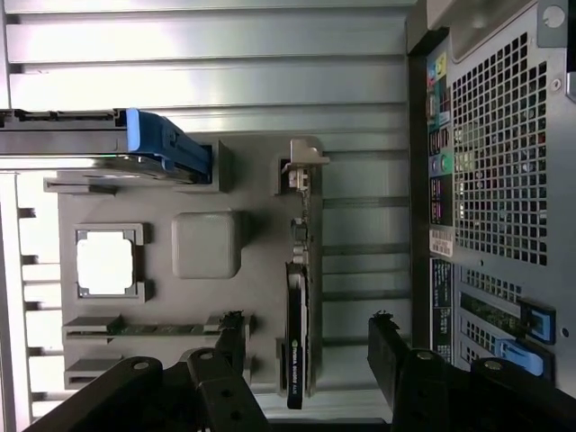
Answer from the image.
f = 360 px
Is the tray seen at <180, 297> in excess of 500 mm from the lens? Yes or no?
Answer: no
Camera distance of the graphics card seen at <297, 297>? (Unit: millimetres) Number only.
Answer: 221
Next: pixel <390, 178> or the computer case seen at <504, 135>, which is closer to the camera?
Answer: computer case seen at <504, 135>
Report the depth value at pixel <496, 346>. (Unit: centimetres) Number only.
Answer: 18.8
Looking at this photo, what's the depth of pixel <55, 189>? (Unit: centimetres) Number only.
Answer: 25.2
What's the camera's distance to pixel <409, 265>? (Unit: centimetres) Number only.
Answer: 28.9
